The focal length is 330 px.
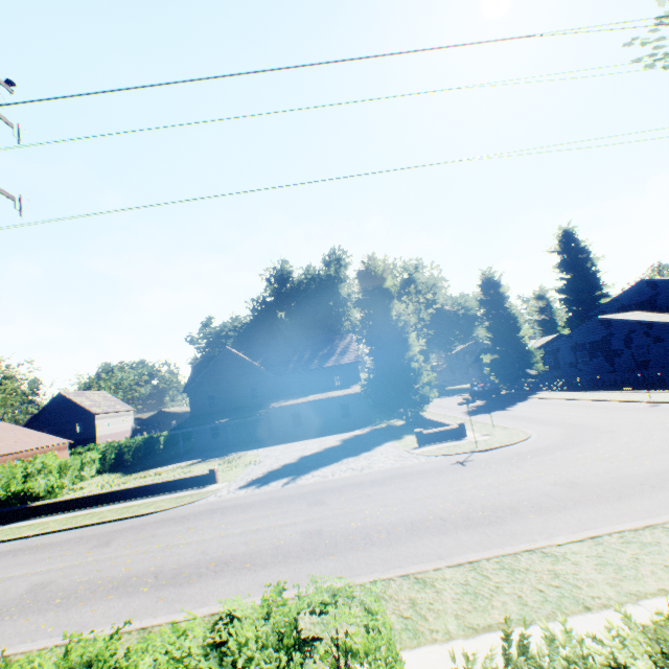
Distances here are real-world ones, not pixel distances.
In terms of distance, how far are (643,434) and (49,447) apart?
59166 mm

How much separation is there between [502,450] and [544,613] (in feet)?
37.3

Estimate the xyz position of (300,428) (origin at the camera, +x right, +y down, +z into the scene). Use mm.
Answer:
(-3447, 9492, 33938)

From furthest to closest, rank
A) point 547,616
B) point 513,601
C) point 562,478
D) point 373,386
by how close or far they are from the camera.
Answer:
point 373,386, point 562,478, point 513,601, point 547,616

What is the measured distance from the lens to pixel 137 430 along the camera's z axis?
63.5 m

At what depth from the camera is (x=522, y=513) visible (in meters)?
8.95

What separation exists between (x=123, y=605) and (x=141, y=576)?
1399 millimetres

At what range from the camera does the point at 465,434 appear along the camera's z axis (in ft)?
63.7

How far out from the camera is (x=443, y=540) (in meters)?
8.27

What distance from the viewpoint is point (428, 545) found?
323 inches

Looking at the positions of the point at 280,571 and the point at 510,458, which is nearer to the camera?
the point at 280,571

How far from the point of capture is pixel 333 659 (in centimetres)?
398

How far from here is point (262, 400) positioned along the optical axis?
39.2 meters

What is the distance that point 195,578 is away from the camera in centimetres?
857

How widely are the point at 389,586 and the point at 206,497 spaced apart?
1258 centimetres

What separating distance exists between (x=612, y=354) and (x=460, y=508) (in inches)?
1283

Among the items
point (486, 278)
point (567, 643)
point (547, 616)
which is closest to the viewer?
point (567, 643)

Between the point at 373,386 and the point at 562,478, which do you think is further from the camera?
the point at 373,386

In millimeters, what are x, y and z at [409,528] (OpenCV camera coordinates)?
(2069, 5367, 9258)

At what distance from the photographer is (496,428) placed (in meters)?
20.5

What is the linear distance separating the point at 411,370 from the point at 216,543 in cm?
2097

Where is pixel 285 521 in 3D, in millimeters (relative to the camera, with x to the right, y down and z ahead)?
(-1662, 6380, 11438)

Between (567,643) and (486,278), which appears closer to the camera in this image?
(567,643)
